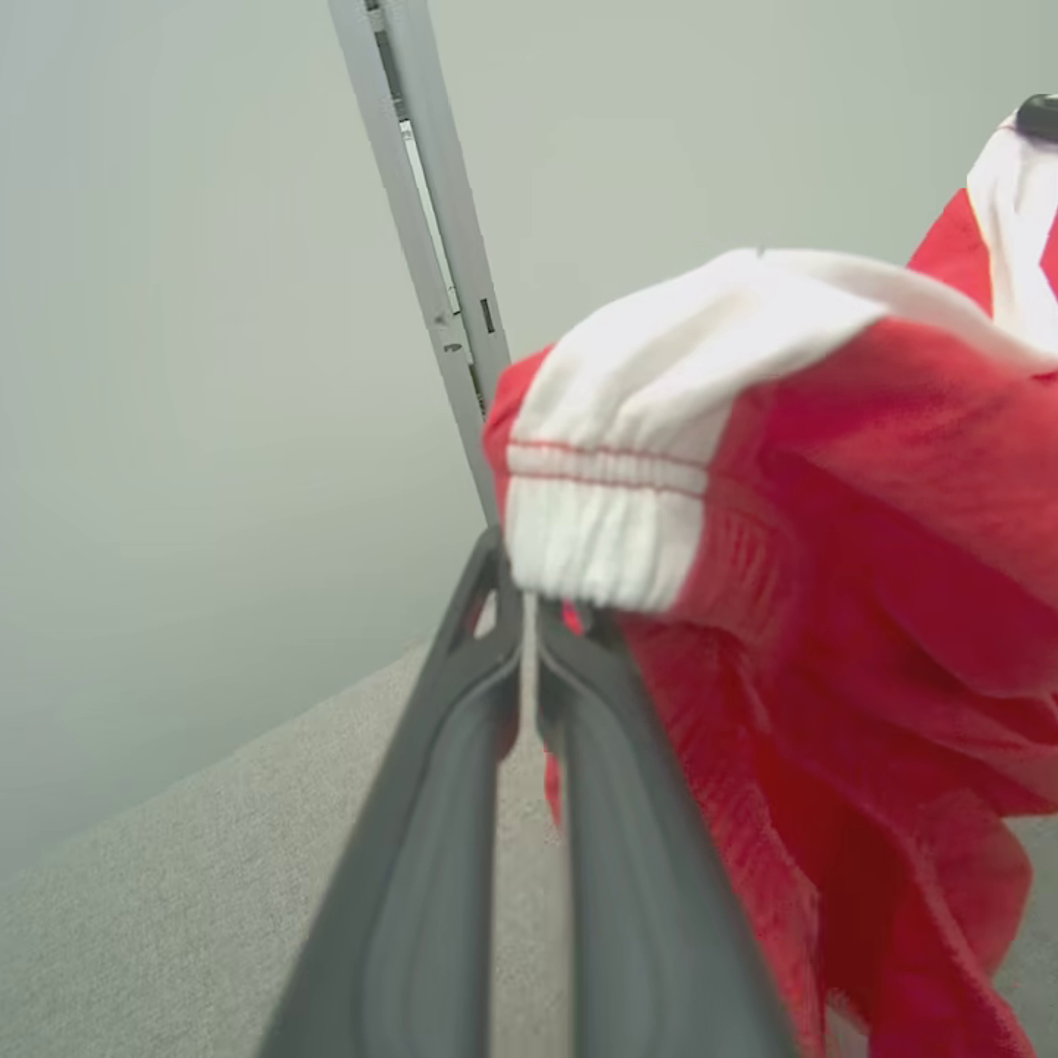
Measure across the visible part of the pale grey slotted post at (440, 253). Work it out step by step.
Real size ≈ 7.6 cm
Edge pixels: (407, 263), (482, 241)
Size in the image = √((482 − 407)² + (263 − 241)²) = 78 px
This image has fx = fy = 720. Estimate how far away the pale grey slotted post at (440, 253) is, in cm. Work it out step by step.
Distance from the camera = focal length × real size / size in the image = 720 × 7.6 / 78 = 70.2 cm
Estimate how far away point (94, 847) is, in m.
0.41
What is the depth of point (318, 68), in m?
0.57
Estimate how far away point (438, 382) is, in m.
0.72
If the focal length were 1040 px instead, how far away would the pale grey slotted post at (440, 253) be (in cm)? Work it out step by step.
Distance from the camera = focal length × real size / size in the image = 1040 × 7.6 / 78 = 101.3 cm
